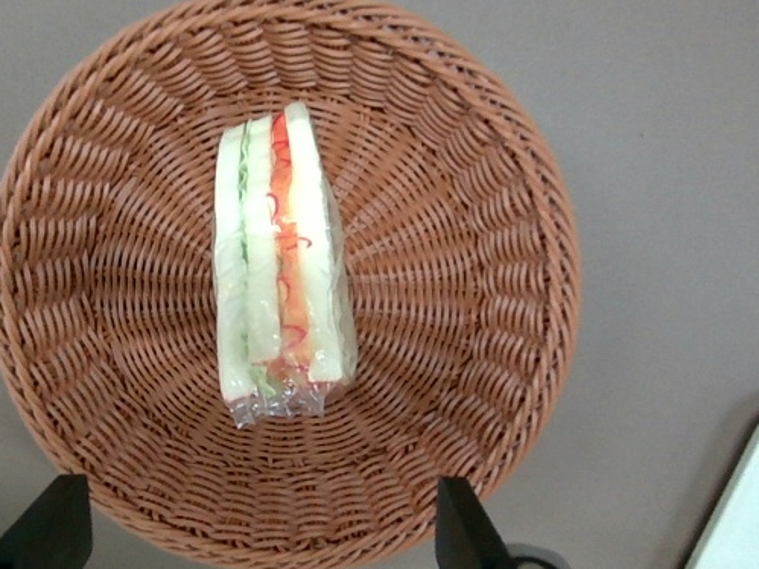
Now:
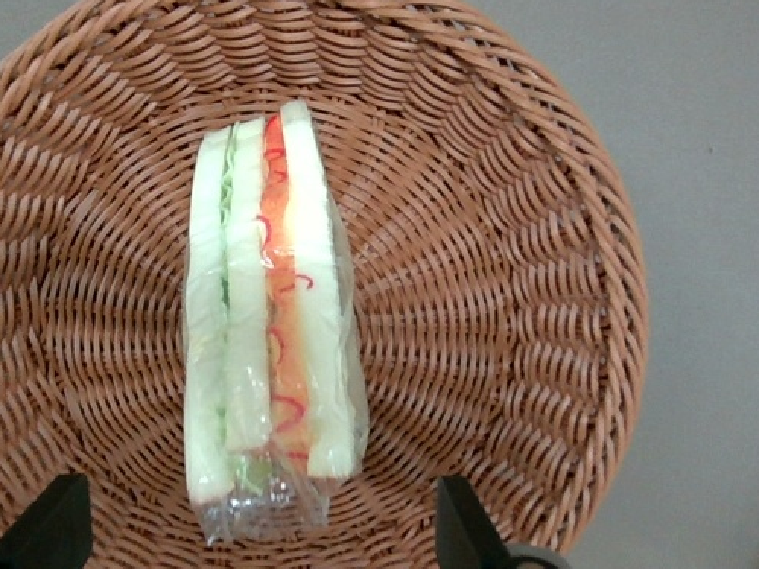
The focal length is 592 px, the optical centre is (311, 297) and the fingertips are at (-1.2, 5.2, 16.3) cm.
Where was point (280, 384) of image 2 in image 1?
[287, 316]
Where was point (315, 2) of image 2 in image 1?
[311, 24]
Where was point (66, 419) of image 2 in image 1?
[112, 366]
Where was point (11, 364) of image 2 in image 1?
[69, 320]
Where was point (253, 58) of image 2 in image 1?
[261, 68]
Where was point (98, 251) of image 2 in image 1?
[137, 227]
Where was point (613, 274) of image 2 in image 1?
[550, 237]
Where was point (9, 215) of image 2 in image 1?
[68, 198]
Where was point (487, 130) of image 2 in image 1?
[451, 122]
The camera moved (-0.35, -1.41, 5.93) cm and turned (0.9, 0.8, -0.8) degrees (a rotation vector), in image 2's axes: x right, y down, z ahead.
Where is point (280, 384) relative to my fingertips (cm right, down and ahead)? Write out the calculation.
In image 1: (287, 316)
Lens distortion: small
With the camera's turn undone = (287, 316) rotated by (-0.9, -0.8, 0.8) degrees = (278, 325)
Disparity in y = 325 - 384 = -59 px
Pixels from centre = 325 - 297 = 28 px
Depth = (focal length × move down - pixels from centre × move ahead) / disparity = (592 × (-1.41) - 28 × 5.93) / (-59) = (-834.72 - 166.04) / (-59) = -1000.76 / (-59) = 17.0 cm
Right of the camera = (x - centre x) × depth / focal length = (280 - 311) × 17.0 / 592 = -0.9 cm
Down from the camera = (y - centre y) × depth / focal length = (384 - 297) × 17.0 / 592 = 2.5 cm
From the fingertips = (right, down, depth) - fingertips = (-0.9, 2.5, 17.0) - (-1.2, 5.2, 16.3) = (0.3, -2.7, 0.7) cm
Between the fingers? no
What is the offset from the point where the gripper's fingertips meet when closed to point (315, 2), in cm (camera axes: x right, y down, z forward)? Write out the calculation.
In image 1: (311, 24)
Lens distortion: small
With the camera's turn undone = (311, 24) rotated by (-0.9, -0.8, 0.8) degrees = (306, 35)
Disparity in y = 35 - 2 = 33 px
Pixels from centre = 35 - 297 = -262 px
Depth = (focal length × move down - pixels from centre × move ahead) / disparity = (592 × (-1.41) - (-262) × 5.93) / 33 = (-834.72 - (-1553.66)) / 33 = 718.94 / 33 = 21.8 cm
Right of the camera = (x - centre x) × depth / focal length = (315 - 311) × 21.8 / 592 = 0.1 cm
Down from the camera = (y - centre y) × depth / focal length = (2 - 297) × 21.8 / 592 = -10.9 cm
From the fingertips = (right, down, depth) - fingertips = (0.1, -10.9, 21.8) - (-1.2, 5.2, 16.3) = (1.3, -16.1, 5.5) cm
Between the fingers? no
